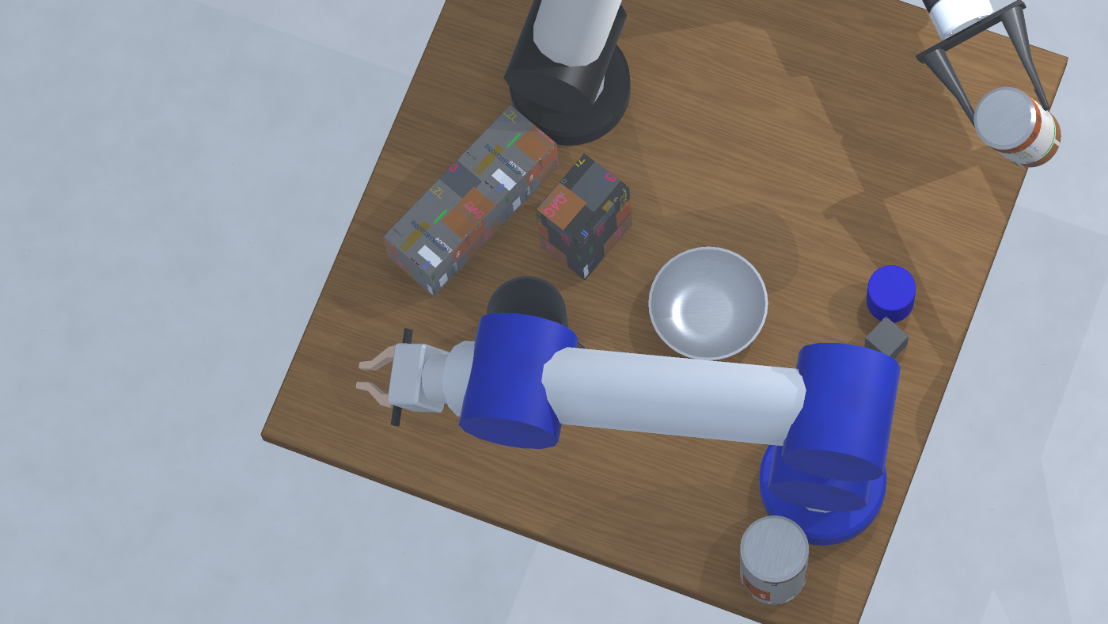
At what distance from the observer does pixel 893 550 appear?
16.520 feet

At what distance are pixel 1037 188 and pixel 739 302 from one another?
1.099 metres

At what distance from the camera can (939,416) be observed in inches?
200.41

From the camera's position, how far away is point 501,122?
4.208 metres

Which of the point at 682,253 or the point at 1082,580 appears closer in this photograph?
the point at 682,253

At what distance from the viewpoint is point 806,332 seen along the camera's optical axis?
4.192m

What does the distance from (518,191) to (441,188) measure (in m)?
0.089

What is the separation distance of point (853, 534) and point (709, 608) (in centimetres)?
94.7

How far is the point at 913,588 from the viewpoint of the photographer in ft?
16.462

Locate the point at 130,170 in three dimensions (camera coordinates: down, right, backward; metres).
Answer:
(-0.200, -0.597, -5.257)

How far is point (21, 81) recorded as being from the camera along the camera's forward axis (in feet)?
17.412

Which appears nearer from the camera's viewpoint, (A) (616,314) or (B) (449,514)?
(A) (616,314)

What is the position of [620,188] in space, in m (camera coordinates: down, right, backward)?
(-0.137, 0.074, -4.120)

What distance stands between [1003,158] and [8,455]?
1.592 m

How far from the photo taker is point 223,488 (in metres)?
5.106

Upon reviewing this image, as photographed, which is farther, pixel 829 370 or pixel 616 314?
pixel 616 314

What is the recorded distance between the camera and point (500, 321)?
3.905 metres
